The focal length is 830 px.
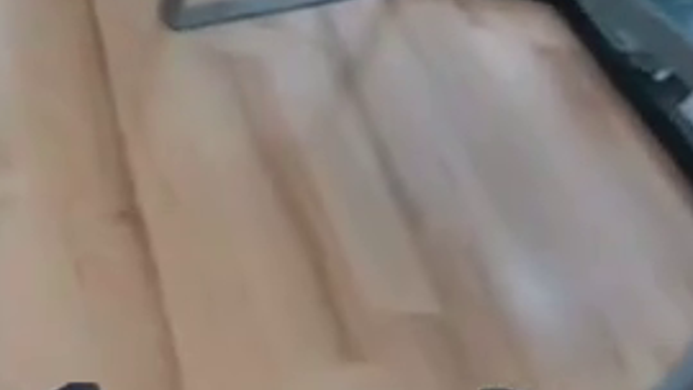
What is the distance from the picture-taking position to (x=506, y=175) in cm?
49.1

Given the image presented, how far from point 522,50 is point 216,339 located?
0.382 meters

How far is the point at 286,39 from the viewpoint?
1.617 ft

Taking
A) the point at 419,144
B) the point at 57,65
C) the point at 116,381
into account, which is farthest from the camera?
the point at 419,144

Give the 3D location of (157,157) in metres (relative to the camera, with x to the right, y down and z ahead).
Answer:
(-0.086, -0.017, 0.373)

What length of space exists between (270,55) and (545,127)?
187mm

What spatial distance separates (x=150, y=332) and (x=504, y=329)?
17.2 centimetres

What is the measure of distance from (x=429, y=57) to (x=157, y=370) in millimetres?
323

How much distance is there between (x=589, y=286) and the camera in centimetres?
45.0

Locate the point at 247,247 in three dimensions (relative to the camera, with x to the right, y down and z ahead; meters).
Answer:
(-0.043, 0.023, 0.358)

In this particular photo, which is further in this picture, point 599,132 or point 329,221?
point 599,132

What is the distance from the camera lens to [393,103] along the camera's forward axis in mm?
493

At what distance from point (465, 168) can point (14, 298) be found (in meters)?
0.271

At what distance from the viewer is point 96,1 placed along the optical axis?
43.8 cm

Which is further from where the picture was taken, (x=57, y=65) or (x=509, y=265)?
(x=509, y=265)

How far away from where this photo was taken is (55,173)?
338 mm

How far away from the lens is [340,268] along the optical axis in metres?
0.375

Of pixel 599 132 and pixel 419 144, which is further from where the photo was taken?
pixel 599 132

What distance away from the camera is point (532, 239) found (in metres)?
0.458

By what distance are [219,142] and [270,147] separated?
2.8 centimetres

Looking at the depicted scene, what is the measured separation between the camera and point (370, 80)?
501 millimetres

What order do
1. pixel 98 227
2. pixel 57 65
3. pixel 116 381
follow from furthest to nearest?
pixel 57 65
pixel 98 227
pixel 116 381

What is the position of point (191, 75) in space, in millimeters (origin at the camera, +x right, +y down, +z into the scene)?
(-80, -61, 429)
